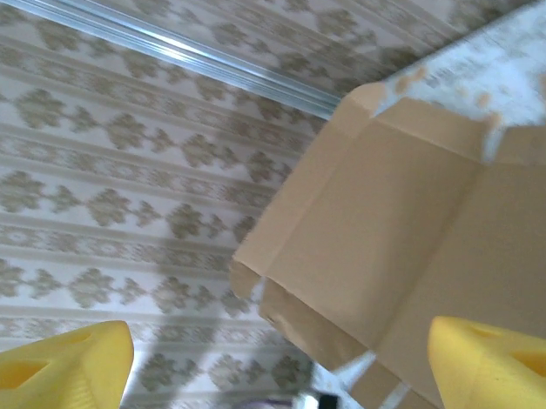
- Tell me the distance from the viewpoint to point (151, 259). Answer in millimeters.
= 626
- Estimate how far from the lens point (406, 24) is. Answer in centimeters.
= 51.7
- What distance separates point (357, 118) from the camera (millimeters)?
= 473
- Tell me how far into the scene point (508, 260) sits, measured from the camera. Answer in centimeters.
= 34.2
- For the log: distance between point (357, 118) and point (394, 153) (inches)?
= 2.8
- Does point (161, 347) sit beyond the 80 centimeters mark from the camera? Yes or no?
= No.
